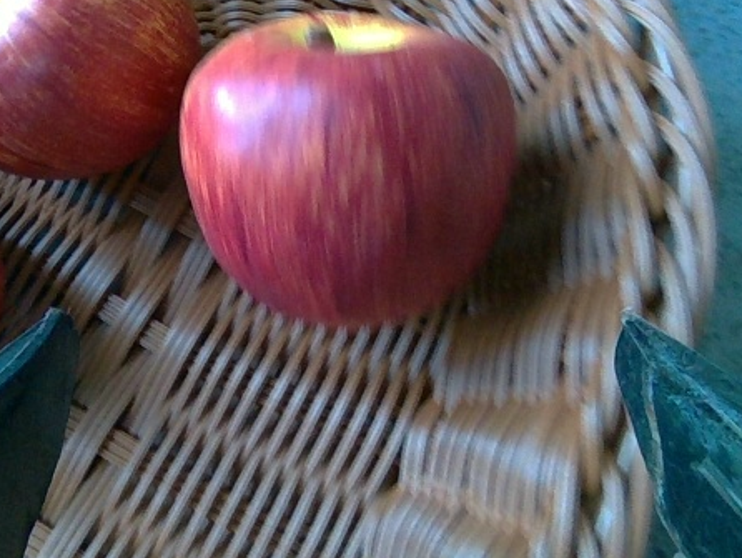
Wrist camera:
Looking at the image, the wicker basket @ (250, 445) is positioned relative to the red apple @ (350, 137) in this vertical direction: down.
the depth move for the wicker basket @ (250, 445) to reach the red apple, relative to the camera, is closer
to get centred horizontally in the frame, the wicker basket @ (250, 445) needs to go right.
